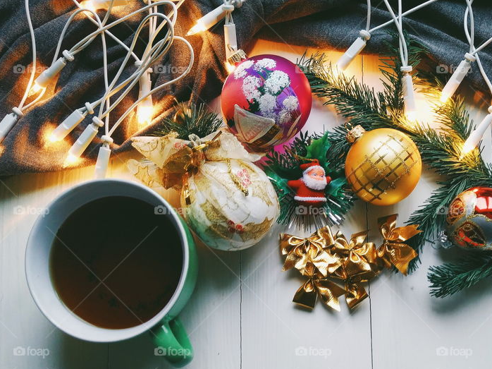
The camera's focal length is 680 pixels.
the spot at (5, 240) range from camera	42.8 centimeters
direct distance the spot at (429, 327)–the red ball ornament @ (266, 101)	17.3 centimeters
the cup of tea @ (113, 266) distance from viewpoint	37.9 centimeters
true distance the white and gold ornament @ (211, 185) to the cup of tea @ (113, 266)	7.2 centimeters
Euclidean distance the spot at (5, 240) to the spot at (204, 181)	14.7 centimeters
